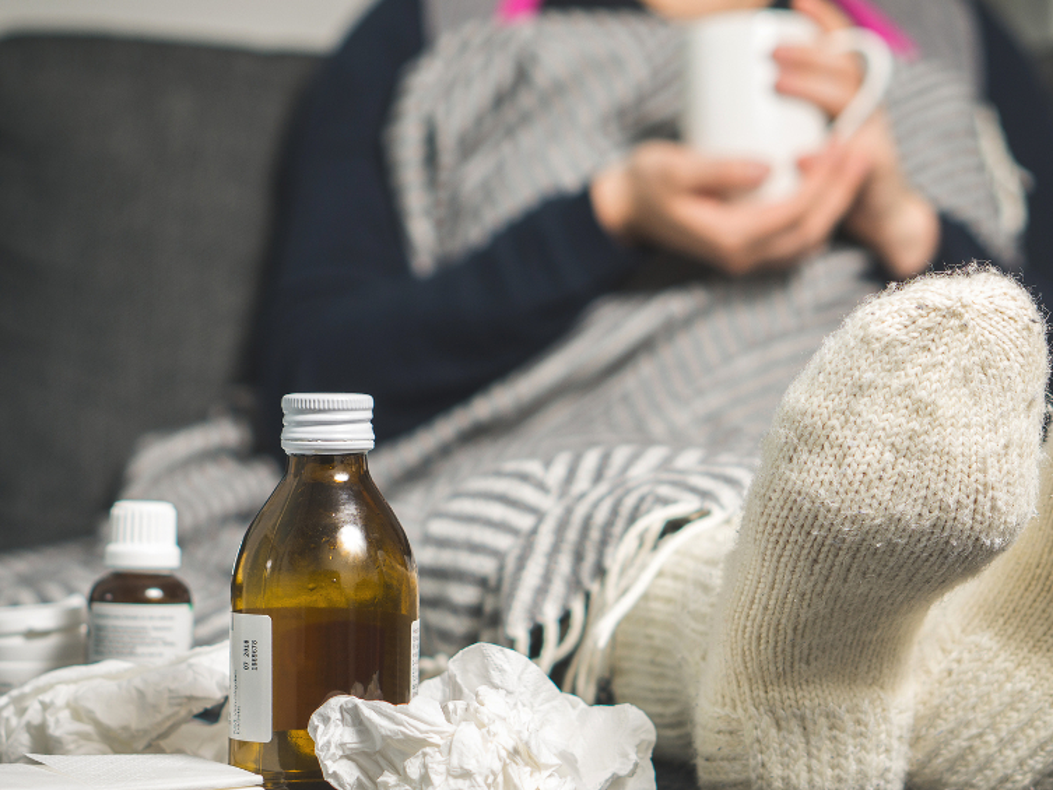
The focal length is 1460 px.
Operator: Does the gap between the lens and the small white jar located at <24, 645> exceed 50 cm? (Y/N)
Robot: Y
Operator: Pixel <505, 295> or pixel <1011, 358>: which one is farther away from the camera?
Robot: pixel <505, 295>
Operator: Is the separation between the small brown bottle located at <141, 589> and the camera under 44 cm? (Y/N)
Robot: N
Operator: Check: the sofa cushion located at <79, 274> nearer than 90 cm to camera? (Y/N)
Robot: N
